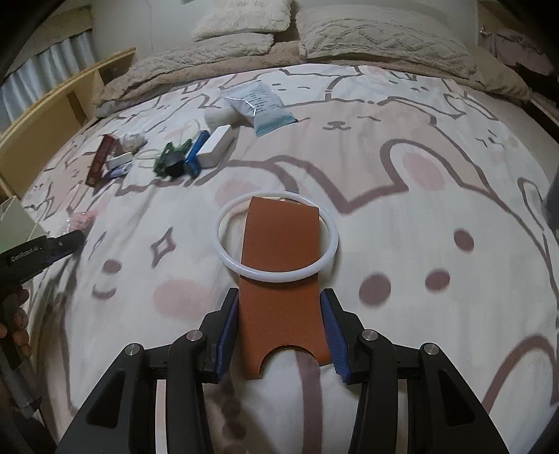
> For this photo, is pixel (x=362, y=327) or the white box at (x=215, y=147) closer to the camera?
pixel (x=362, y=327)
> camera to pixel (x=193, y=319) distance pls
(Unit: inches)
4.5
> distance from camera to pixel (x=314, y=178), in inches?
7.0
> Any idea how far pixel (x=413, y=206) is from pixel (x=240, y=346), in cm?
15.2
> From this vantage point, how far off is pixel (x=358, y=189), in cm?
16.3
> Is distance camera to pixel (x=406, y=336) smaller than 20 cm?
Yes.
